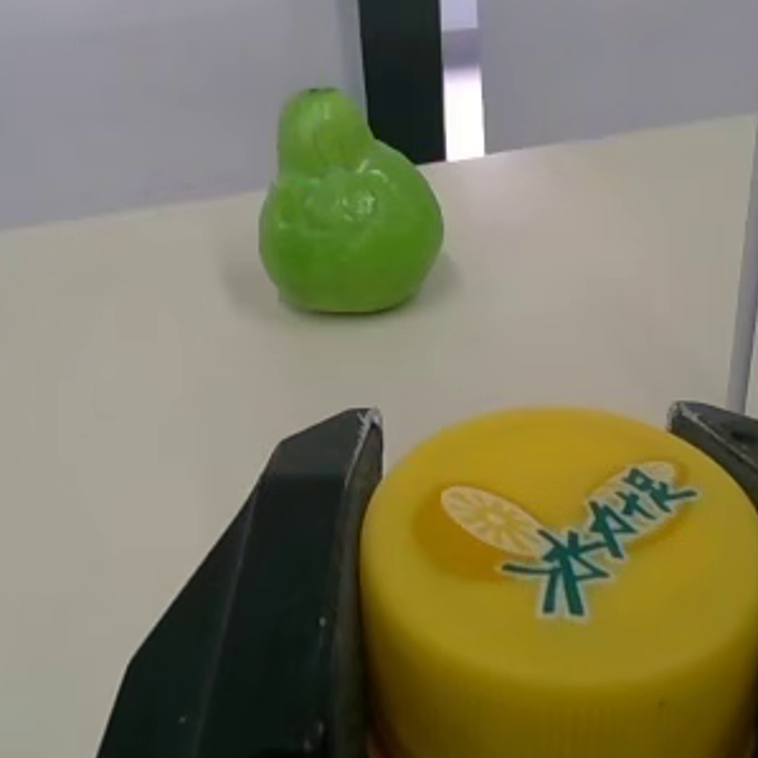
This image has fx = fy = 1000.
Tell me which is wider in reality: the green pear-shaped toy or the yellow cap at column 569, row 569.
The green pear-shaped toy.
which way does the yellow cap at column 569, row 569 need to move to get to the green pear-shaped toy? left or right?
Left.
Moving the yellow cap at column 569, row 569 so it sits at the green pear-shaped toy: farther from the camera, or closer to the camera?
Farther.
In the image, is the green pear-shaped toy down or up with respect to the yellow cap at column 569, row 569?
Up.
